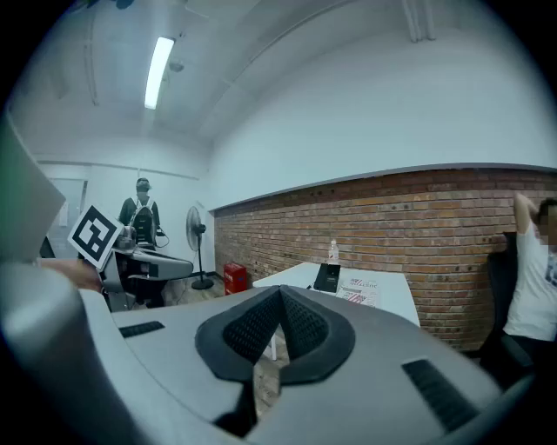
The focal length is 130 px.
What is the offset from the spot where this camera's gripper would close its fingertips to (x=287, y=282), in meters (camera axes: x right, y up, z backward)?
(0.058, -0.317, -0.653)

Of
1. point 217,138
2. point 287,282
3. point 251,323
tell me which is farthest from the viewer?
point 217,138

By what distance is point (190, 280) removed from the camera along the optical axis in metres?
2.285

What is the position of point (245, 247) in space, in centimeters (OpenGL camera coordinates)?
(-48.7, -37.6, -186.4)

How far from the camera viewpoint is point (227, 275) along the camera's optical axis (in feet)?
5.599

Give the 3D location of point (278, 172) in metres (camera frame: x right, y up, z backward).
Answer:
(-0.012, 0.491, -1.268)

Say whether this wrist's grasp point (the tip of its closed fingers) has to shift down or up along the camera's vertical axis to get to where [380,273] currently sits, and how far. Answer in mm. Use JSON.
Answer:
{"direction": "down", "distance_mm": 306}

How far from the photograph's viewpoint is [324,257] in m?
1.068

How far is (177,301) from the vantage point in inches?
59.06

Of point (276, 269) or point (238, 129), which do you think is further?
point (238, 129)

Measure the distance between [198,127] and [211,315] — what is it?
353.0 cm

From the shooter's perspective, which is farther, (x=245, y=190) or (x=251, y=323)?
(x=245, y=190)

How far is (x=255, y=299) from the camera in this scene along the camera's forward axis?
0.087m

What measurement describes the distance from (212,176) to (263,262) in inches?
83.39

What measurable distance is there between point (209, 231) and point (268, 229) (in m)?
1.853

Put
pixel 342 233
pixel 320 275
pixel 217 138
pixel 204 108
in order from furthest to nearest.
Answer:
pixel 217 138 → pixel 204 108 → pixel 342 233 → pixel 320 275

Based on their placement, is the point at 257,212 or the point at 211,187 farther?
the point at 211,187

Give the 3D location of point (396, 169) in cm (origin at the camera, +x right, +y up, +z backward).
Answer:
(72.3, 32.5, -62.2)

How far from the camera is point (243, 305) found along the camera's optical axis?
0.252 feet

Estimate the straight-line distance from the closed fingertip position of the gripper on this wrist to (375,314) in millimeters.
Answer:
81

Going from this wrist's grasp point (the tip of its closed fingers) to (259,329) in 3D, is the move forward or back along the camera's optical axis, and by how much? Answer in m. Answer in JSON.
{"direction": "back", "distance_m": 0.028}

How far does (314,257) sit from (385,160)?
928mm

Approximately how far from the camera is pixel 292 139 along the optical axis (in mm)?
1146

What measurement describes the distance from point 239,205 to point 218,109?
76.04 inches

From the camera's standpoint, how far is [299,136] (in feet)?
3.586

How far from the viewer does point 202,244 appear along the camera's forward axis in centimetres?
261.4

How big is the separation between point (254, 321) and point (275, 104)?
1.973 meters
